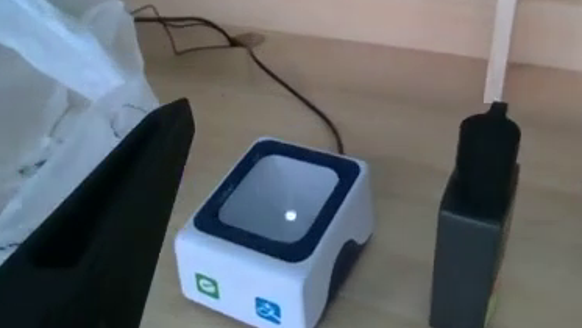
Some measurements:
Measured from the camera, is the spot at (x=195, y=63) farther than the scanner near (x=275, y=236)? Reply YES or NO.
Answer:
YES
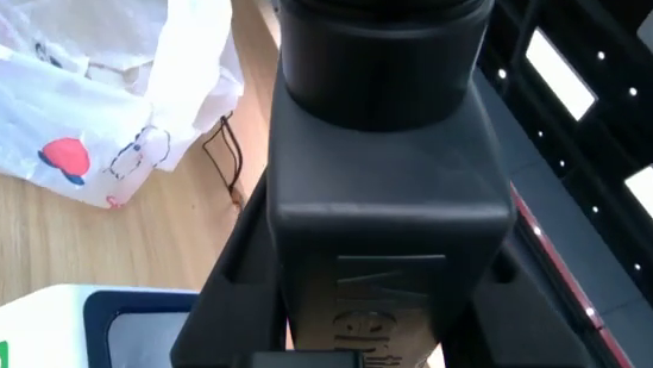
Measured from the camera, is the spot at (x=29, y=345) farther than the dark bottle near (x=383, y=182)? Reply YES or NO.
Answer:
YES
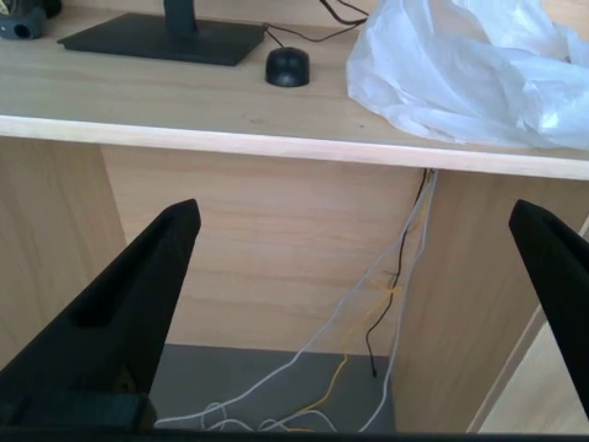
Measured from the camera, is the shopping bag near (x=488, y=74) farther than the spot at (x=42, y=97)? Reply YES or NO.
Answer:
NO
